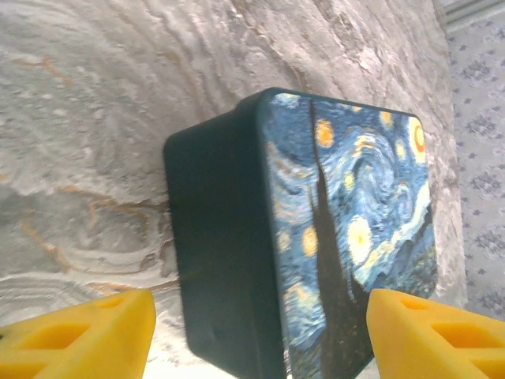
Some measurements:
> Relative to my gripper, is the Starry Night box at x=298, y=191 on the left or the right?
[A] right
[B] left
[A] right
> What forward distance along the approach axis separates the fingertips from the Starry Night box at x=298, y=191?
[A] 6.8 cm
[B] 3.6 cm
[B] 3.6 cm
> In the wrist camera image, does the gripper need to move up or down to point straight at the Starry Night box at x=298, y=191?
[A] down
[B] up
[B] up
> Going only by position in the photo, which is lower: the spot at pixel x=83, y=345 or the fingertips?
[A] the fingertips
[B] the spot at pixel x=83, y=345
[B] the spot at pixel x=83, y=345
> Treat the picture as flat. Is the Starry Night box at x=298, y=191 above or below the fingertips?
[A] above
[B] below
[A] above
